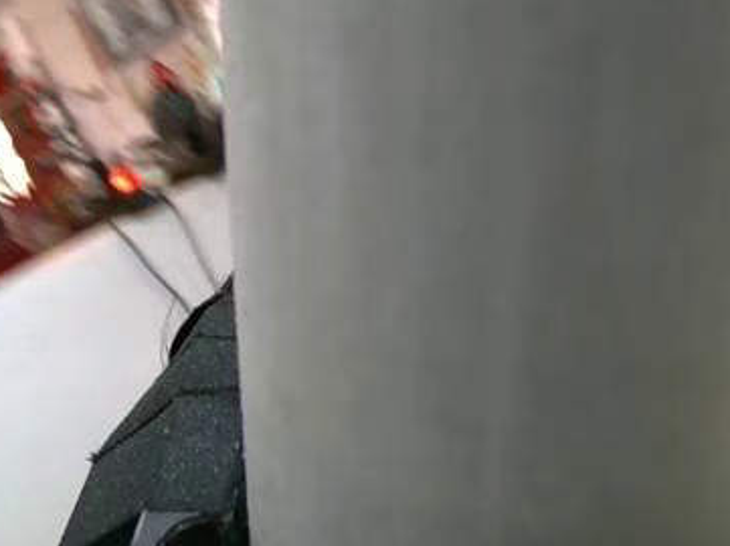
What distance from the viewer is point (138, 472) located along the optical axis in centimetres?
6.7

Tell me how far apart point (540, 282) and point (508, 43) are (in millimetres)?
15

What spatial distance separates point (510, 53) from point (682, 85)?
1.0 centimetres

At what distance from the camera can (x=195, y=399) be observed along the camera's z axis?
0.073 m

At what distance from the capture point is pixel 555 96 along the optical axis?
45 millimetres

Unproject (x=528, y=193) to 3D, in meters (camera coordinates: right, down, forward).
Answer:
(0.010, -0.005, 0.047)

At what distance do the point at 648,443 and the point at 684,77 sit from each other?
25 millimetres

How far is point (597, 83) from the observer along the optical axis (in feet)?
0.145

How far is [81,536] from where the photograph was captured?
63mm

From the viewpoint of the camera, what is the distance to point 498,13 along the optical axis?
1.68 inches

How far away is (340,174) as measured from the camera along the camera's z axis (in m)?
0.051

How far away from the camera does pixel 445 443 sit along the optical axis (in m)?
0.055

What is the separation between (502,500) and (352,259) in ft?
0.063

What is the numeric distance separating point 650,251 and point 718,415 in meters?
0.014

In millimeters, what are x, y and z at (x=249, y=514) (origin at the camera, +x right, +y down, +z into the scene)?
(-8, 18, 63)

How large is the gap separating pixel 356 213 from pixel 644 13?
2.1 centimetres

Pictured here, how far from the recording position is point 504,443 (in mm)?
54

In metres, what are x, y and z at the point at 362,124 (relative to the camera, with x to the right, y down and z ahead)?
(0.000, -0.009, 0.048)
